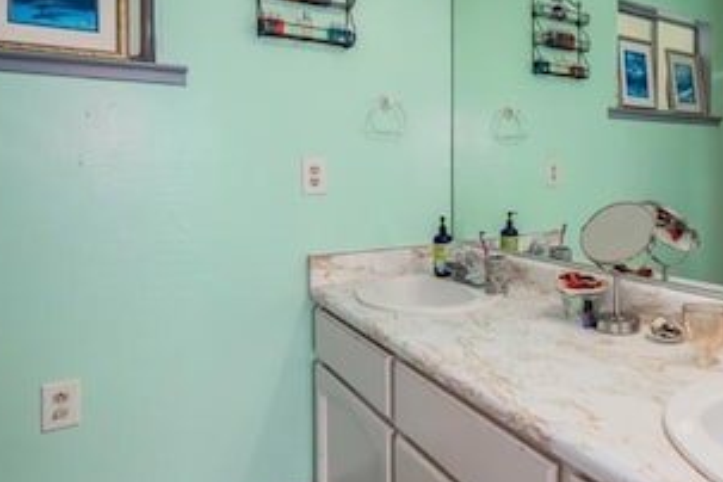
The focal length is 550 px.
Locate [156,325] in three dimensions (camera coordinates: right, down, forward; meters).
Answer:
(-0.51, 0.21, 1.73)

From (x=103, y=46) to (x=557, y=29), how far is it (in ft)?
4.16

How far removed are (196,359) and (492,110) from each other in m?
1.19

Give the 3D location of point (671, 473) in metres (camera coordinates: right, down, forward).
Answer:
(0.39, 0.29, 0.64)

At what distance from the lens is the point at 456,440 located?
1049mm

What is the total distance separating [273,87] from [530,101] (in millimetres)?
813

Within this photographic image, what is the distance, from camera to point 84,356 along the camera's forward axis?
168 centimetres

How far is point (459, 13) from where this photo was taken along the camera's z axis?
1.92 m

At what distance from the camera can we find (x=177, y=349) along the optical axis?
1.75m

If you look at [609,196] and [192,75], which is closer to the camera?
[609,196]

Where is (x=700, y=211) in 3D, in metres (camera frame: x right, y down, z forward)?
(0.81, -0.07, 1.16)

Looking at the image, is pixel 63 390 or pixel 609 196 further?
pixel 63 390

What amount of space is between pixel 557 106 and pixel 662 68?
0.42 metres

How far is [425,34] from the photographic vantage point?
6.26 feet

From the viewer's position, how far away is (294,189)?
1811 mm

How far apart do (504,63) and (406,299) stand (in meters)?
0.86

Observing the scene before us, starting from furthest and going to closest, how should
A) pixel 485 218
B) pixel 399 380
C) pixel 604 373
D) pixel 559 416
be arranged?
pixel 485 218
pixel 399 380
pixel 604 373
pixel 559 416

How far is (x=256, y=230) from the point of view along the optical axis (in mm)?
1787

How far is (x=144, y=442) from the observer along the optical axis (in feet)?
5.77

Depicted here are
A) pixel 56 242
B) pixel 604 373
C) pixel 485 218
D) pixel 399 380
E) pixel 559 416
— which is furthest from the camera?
pixel 485 218

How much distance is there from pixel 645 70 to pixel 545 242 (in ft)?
2.11

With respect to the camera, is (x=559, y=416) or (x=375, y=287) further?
(x=375, y=287)

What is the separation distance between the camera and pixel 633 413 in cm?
80
